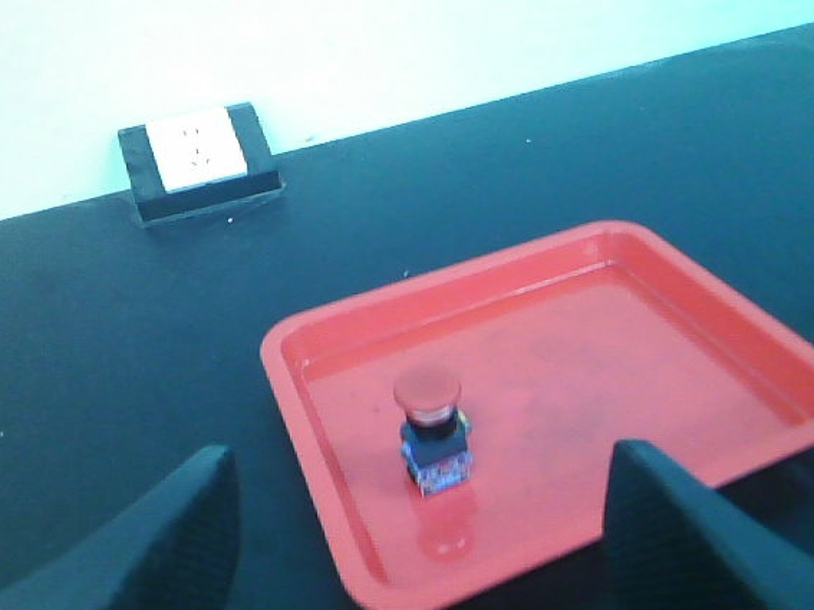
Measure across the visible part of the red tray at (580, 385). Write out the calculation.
Actual size: about 32.9 cm
Edges: (308, 483), (771, 317)
Apparent size = sqrt((771 - 308)^2 + (483 - 317)^2) = 492 px
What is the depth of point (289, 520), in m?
0.43
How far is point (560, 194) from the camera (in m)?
0.72
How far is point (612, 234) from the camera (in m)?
0.60
